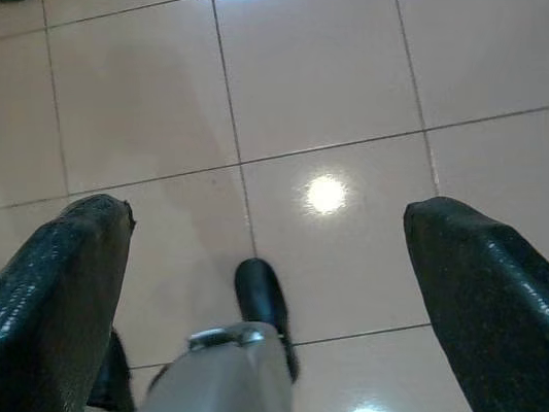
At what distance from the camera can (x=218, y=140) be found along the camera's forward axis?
0.63 meters

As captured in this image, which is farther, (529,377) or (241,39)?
(241,39)

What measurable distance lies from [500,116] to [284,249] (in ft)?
1.19

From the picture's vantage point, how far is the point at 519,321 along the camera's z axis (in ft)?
0.21

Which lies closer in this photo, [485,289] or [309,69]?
[485,289]

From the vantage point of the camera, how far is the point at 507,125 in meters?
0.60

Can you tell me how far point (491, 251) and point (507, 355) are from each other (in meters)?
0.02

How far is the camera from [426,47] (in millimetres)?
609

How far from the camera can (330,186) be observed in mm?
613

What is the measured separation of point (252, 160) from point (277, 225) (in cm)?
10.4

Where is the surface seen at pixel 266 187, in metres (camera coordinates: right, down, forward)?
(-0.013, -0.027, 0.620)

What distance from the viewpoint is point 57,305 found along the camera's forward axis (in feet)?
0.20

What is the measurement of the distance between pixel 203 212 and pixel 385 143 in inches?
11.28

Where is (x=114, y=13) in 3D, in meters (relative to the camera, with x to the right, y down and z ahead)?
(-0.257, -0.309, 0.648)

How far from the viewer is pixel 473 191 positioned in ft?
1.96

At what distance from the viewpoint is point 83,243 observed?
0.234 feet

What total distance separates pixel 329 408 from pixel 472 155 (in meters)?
0.41

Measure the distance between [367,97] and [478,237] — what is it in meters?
0.57

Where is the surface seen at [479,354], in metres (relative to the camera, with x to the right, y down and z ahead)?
(0.035, 0.025, 0.073)

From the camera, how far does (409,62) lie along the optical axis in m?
0.61

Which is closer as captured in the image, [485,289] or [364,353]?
[485,289]
